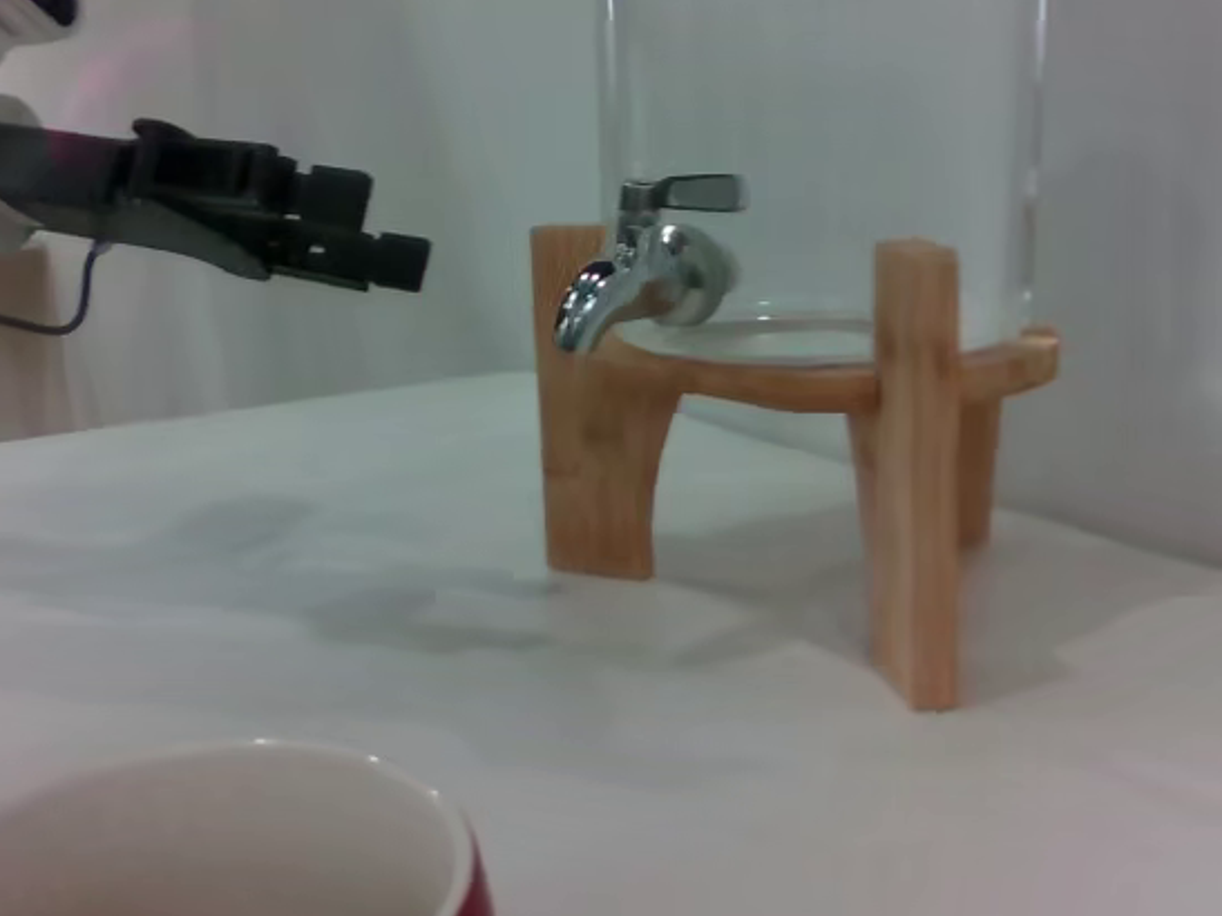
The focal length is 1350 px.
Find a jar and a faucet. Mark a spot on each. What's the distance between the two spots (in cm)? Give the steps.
Jar: pixel (827, 39), depth ≈ 42.8 cm
Faucet: pixel (669, 273), depth ≈ 44.7 cm
Difference across the image ≈ 8.6 cm
Depth difference = 44.7 - 42.8 = 1.9 cm
Straight-line distance = √(difference across the image² + depth difference²) = √(8.6² + 1.9²) = 8.8 cm
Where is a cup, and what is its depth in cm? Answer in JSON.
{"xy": [266, 843], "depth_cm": 22.6}
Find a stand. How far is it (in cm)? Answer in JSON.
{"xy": [921, 407], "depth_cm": 41.4}
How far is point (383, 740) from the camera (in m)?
0.432
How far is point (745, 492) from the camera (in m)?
0.694
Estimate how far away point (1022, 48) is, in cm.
43.6
